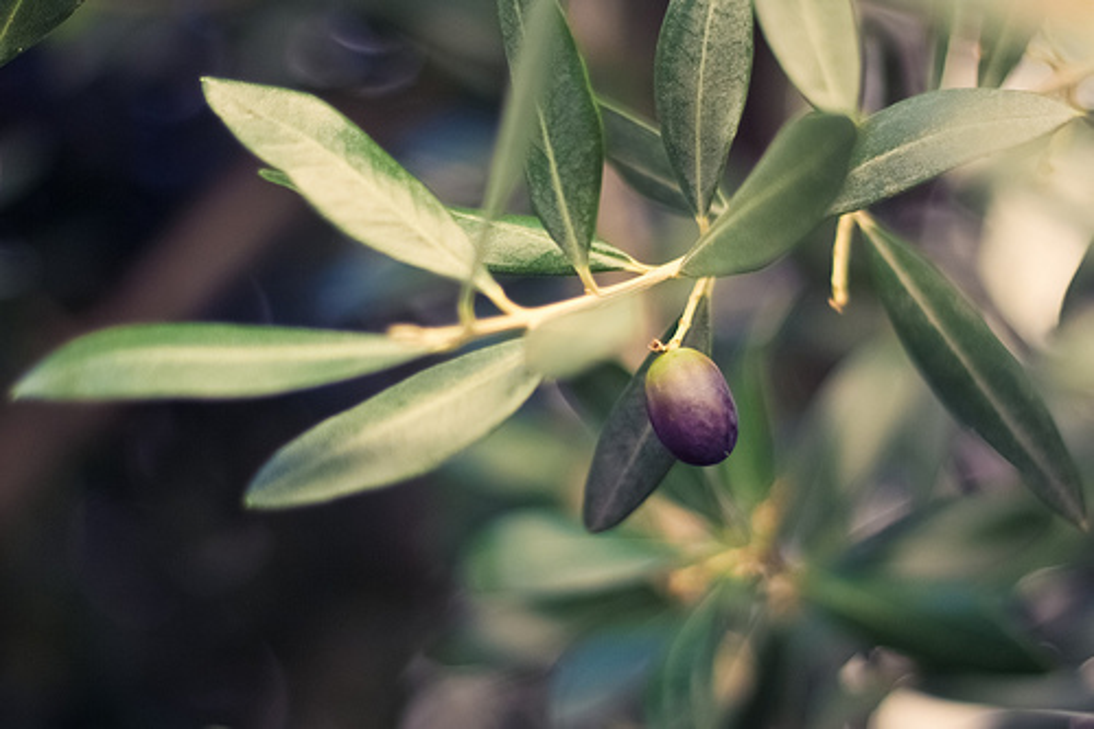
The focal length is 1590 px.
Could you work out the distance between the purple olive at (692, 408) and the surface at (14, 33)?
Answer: 4.5 in.
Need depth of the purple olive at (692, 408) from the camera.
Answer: 9.1 in.
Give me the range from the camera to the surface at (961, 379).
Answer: 10.1 in.
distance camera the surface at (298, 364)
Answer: 9.6 in.
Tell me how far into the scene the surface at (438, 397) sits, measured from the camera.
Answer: 9.7 in.
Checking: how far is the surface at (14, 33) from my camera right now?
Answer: 9.3 in.
